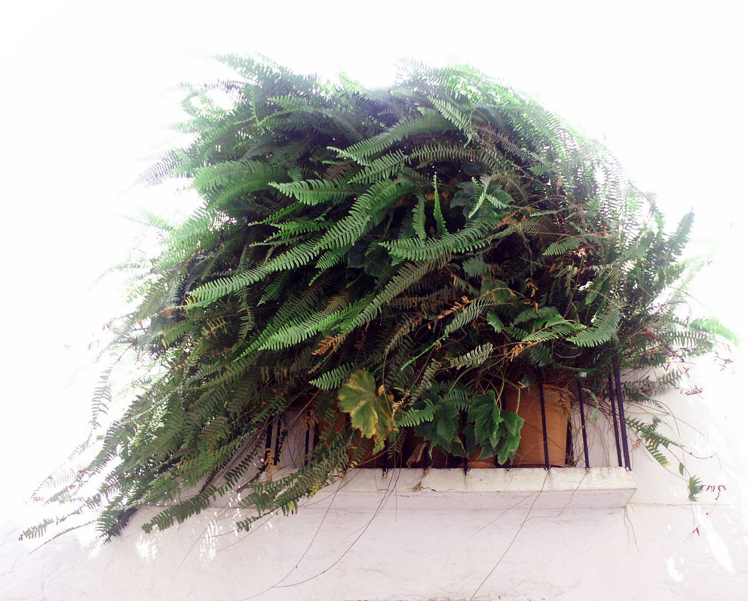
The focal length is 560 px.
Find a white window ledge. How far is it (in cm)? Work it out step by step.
Location: (484, 488)
Opposite edges: (305, 503), (635, 488)
Size in pixels = sqrt((635 - 305)^2 + (503 - 488)^2) = 330 px
Real size ≈ 87.9 cm
Distance from the camera = focal length * real size / size in pixels = 560 * 87.9 / 330 = 149.2 cm
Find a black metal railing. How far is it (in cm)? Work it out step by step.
Location: (454, 461)
Opposite edges: (265, 458), (624, 422)
Size in pixels = sqrt((624 - 265)^2 + (458 - 422)^2) = 361 px
Real size ≈ 100.1 cm
Distance from the camera = focal length * real size / size in pixels = 560 * 100.1 / 361 = 155.3 cm
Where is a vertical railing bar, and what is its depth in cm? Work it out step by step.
Location: (620, 413)
Opposite edges: (614, 356), (629, 470)
Size in pixels = sqrt((629 - 614)^2 + (470 - 356)^2) = 115 px
Real size ≈ 30.9 cm
Distance from the camera = focal length * real size / size in pixels = 560 * 30.9 / 115 = 150.5 cm
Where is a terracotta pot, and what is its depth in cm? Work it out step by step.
Location: (535, 425)
Opposite edges: (542, 466), (543, 384)
Size in pixels = sqrt((543 - 542)^2 + (466 - 384)^2) = 82 px
Real size ≈ 22.3 cm
Distance from the camera = focal length * real size / size in pixels = 560 * 22.3 / 82 = 152.3 cm
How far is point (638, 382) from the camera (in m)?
1.64
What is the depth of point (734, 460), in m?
1.62
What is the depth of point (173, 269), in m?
1.52
